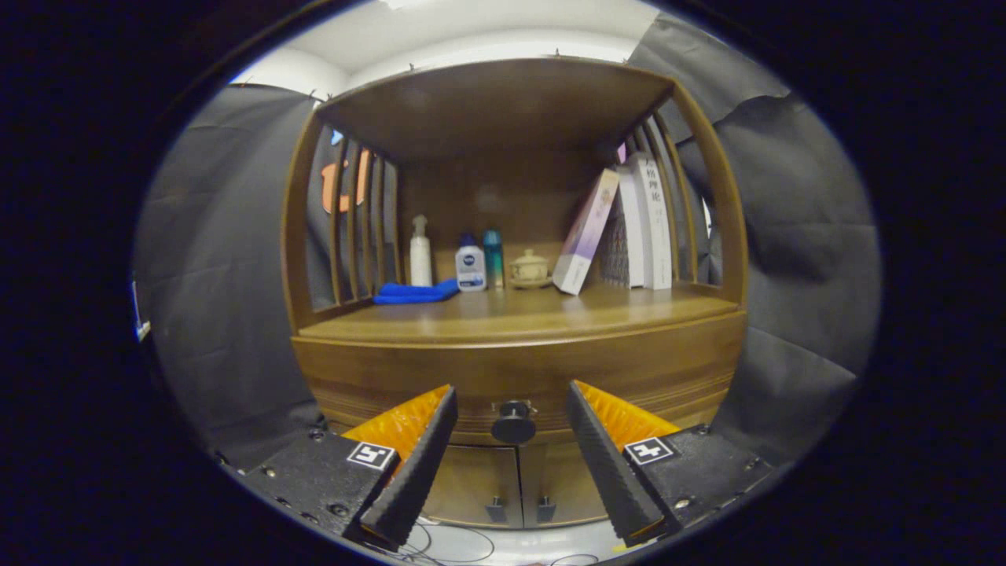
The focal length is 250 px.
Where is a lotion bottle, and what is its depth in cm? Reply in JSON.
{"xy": [470, 268], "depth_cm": 50.9}
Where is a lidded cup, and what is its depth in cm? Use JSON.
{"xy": [529, 268], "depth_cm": 46.5}
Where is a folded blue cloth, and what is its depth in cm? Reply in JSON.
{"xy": [416, 293], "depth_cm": 41.9}
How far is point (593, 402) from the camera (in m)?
0.12
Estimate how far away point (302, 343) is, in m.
0.22
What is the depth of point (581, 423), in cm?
10.9
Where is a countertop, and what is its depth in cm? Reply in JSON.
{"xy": [519, 318], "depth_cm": 27.2}
